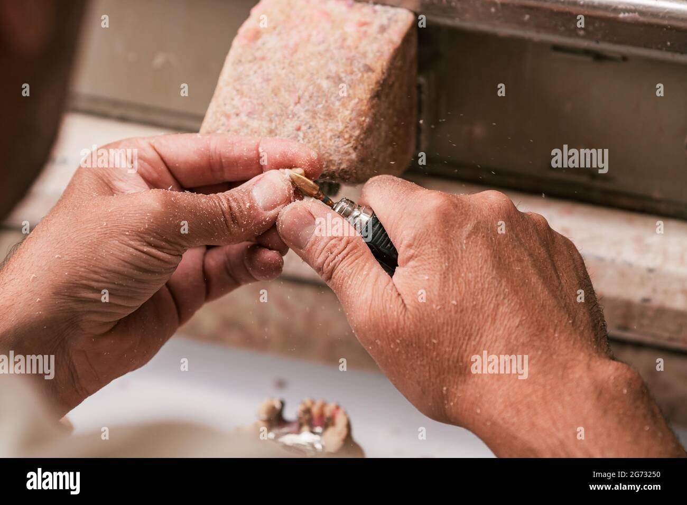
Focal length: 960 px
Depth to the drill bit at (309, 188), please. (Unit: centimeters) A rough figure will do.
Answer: 45
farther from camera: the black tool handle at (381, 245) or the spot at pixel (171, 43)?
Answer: spot at pixel (171, 43)
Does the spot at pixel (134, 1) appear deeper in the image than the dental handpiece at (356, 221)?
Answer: Yes.
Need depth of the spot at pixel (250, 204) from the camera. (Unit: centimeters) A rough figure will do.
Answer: 44
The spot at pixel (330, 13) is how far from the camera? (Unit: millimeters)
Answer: 485
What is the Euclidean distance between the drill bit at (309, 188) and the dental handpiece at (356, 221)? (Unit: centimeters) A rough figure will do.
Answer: 3
